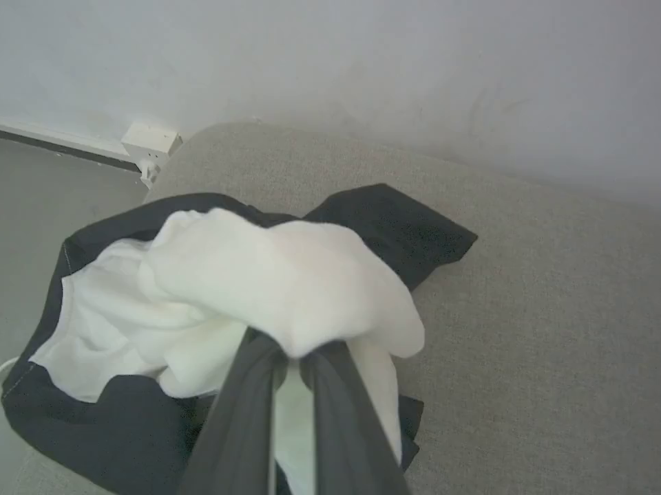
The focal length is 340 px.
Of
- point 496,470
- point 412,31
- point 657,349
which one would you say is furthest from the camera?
point 412,31

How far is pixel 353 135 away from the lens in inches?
18.86

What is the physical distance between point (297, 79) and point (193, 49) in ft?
0.48

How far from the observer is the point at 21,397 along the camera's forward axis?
0.18 m

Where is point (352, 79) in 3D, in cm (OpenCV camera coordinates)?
(2.5, -19.9, 39.9)

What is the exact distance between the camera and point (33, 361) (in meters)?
0.20

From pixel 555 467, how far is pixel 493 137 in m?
0.34

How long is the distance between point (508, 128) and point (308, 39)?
0.25 meters

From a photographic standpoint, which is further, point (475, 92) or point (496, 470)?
point (475, 92)

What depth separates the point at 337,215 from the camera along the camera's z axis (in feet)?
0.89

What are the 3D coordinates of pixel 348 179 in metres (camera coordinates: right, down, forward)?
(0.016, -0.063, 0.318)

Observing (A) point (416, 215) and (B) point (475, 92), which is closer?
(A) point (416, 215)

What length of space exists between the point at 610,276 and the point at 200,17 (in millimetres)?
490

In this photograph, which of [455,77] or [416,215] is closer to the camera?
[416,215]

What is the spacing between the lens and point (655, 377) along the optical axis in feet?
0.85

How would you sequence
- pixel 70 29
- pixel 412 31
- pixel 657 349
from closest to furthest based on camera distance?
pixel 657 349 < pixel 412 31 < pixel 70 29

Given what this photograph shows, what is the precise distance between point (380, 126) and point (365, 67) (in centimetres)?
8.9

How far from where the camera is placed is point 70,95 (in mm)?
597

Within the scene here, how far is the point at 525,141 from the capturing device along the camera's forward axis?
0.41 m

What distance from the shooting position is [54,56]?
19.81 inches

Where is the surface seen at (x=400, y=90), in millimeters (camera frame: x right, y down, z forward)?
(80, -181, 393)

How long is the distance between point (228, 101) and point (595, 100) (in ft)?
1.47

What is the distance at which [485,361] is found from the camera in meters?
0.25
